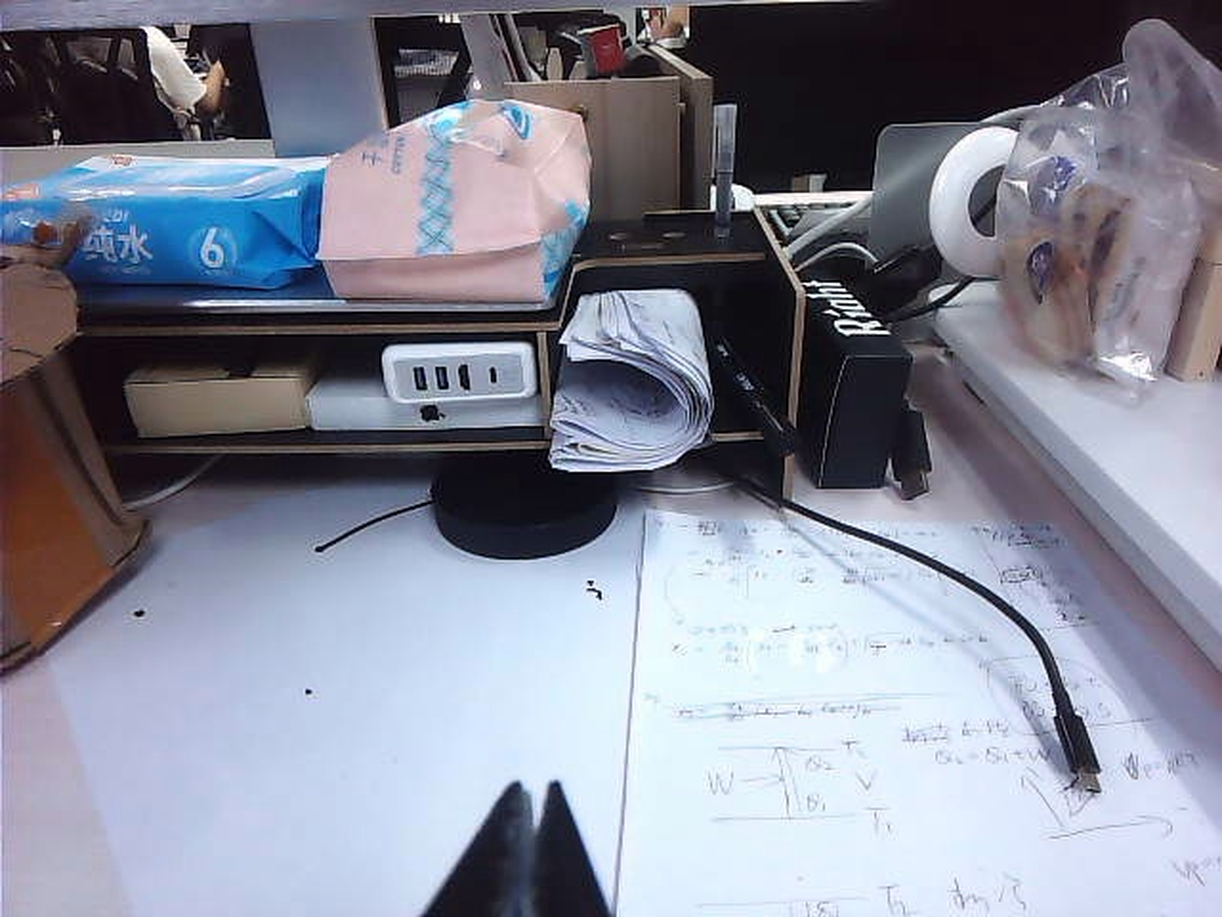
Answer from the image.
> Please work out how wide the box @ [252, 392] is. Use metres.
0.038
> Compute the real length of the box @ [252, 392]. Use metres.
0.093
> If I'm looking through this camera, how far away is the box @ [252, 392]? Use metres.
0.456
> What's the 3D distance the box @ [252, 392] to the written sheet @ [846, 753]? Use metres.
0.339
